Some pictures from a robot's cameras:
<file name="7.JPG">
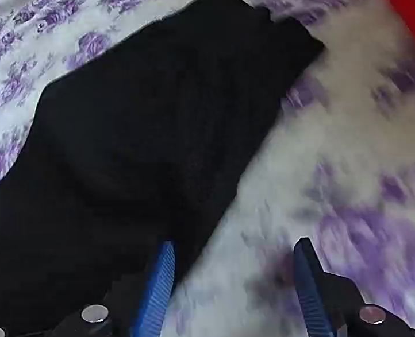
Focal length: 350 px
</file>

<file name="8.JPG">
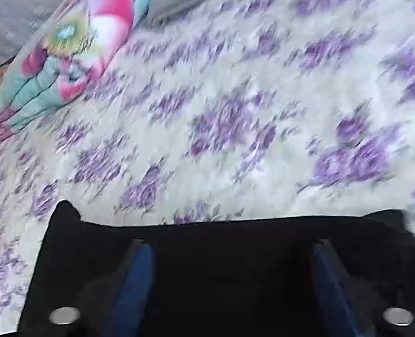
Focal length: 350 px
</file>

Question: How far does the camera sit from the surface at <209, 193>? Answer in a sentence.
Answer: Its depth is about 0.220 m.

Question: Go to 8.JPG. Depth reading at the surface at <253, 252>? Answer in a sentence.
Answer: It's roughly 0.158 m from the lens.

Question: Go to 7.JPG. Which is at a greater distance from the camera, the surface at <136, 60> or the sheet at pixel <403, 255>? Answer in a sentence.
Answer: The surface at <136, 60> is the farther one.

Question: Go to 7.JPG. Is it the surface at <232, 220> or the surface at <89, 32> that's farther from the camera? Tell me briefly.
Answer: Looks like the surface at <89, 32>.

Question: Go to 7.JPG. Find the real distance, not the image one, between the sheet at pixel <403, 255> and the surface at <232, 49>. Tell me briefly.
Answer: Roughly 0.121 m.

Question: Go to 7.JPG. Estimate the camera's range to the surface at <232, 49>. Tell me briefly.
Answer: 0.166 m.

